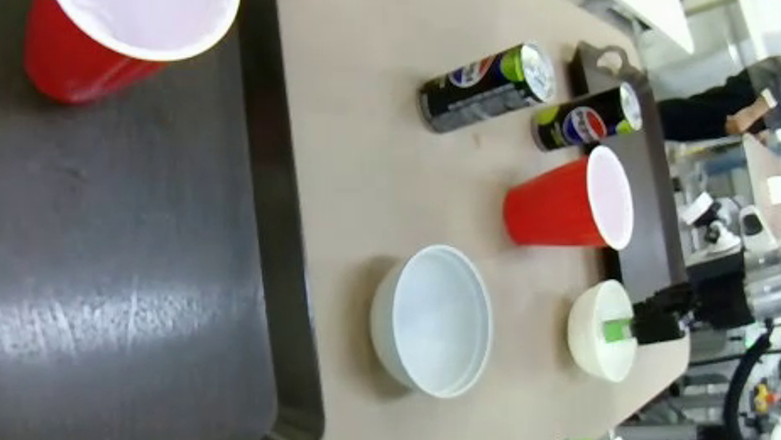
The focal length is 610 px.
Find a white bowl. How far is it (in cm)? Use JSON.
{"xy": [431, 320], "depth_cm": 48.8}
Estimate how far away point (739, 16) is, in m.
3.019
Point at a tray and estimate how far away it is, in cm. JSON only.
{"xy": [66, 297], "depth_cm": 30.4}
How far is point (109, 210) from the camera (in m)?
0.328
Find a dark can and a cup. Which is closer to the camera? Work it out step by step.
Dark can: pixel (509, 80), depth ≈ 46.2 cm
Cup: pixel (577, 203), depth ≈ 53.2 cm
Depths: 46.2 < 53.2
Closer: dark can
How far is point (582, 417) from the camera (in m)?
0.671
